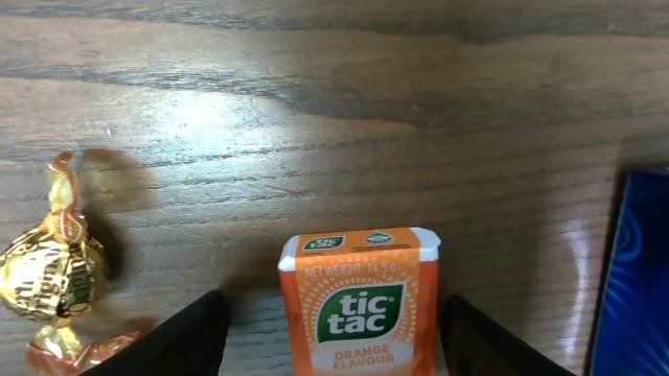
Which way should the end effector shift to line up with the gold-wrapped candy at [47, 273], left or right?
left
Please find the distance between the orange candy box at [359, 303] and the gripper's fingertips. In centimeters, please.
1.7 centimeters
